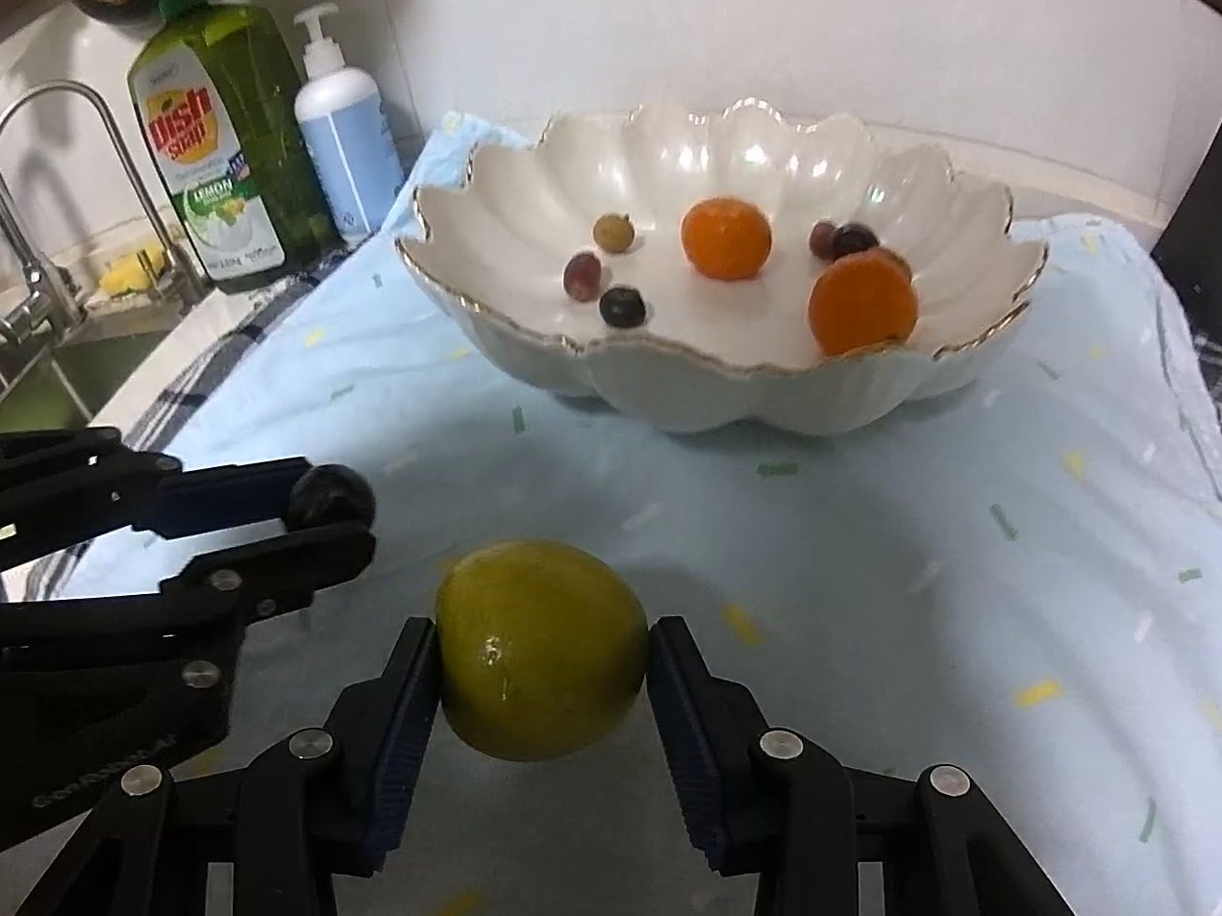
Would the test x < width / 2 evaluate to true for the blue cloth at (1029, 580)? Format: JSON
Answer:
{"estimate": "no"}
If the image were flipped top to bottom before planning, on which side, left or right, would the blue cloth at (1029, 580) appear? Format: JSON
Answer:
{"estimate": "right"}
